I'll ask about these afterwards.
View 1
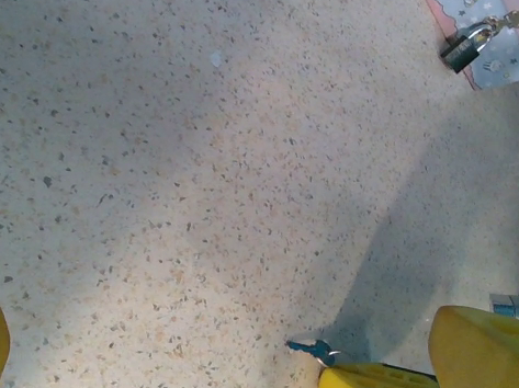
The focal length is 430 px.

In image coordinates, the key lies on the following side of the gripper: right.
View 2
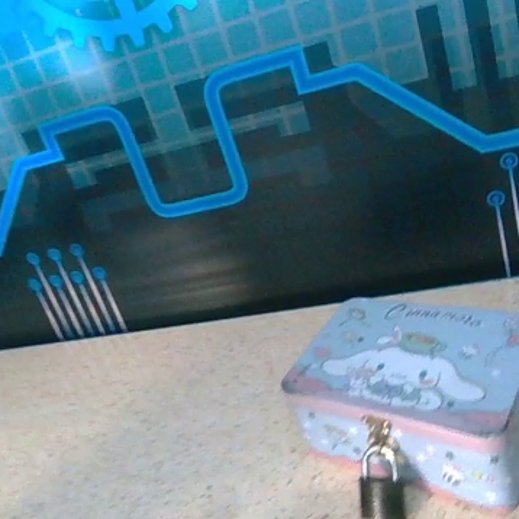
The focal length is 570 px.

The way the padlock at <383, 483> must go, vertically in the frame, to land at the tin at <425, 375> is up.
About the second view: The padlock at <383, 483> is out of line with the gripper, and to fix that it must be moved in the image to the left.
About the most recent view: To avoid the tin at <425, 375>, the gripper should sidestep left.
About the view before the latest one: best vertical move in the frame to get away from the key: up
